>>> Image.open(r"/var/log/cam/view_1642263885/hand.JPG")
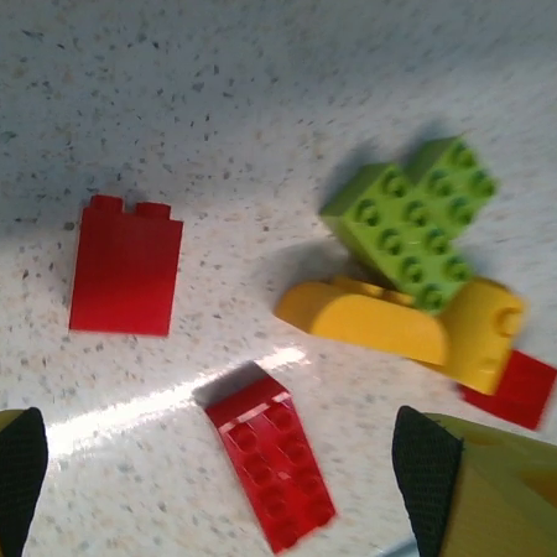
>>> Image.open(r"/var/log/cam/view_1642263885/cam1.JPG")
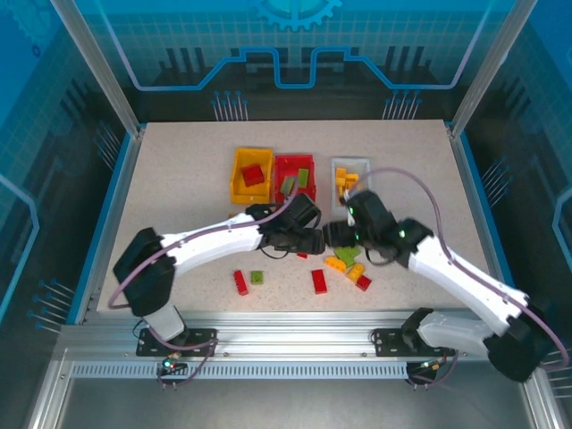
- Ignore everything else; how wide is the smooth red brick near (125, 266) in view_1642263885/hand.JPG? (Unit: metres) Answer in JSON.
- {"estimate_m": 0.031}
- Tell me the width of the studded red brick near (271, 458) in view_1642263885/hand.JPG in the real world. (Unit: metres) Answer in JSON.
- {"estimate_m": 0.031}
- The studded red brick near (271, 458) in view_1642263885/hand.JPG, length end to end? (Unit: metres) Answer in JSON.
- {"estimate_m": 0.065}
